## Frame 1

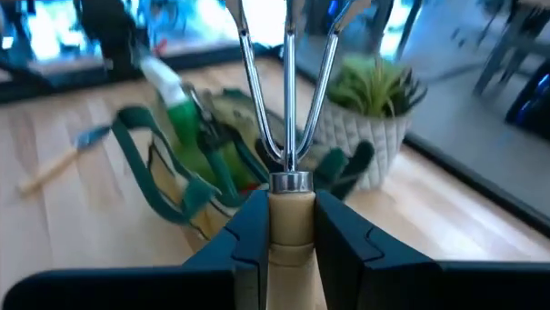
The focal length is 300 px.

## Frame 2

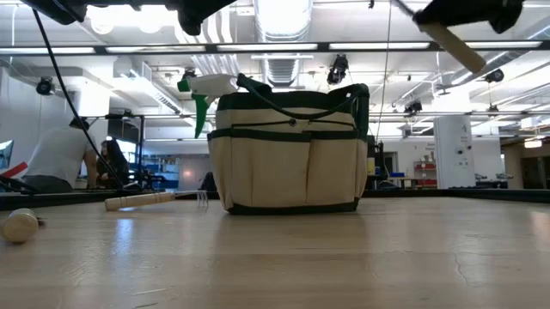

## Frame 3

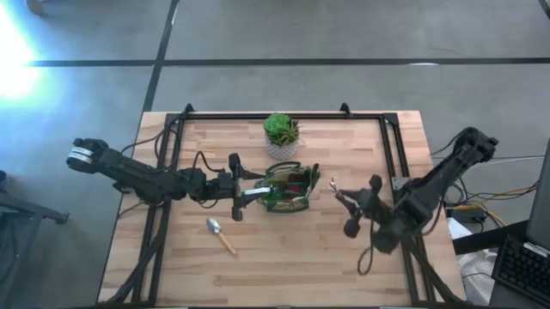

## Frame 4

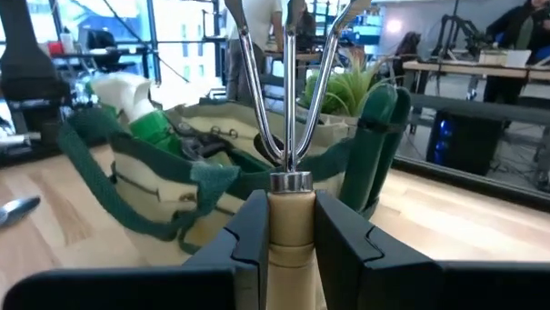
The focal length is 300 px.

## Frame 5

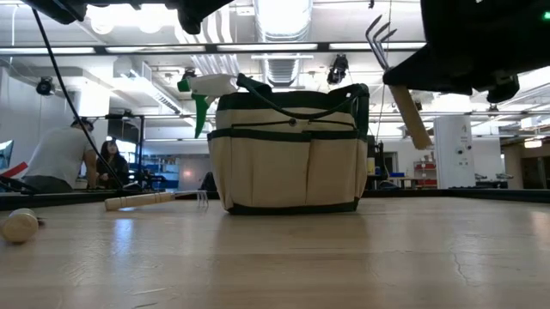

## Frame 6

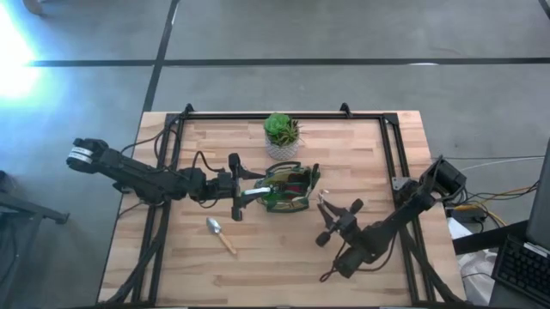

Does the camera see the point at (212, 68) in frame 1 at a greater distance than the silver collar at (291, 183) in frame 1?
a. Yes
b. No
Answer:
a
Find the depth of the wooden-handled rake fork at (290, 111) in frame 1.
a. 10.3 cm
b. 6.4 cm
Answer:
a
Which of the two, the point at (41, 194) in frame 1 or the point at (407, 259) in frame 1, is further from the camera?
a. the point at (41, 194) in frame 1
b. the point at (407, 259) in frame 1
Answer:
a
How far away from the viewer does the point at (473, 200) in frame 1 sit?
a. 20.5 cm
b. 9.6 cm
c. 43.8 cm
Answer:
c
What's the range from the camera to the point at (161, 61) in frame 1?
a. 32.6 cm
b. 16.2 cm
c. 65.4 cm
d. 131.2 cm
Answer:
c
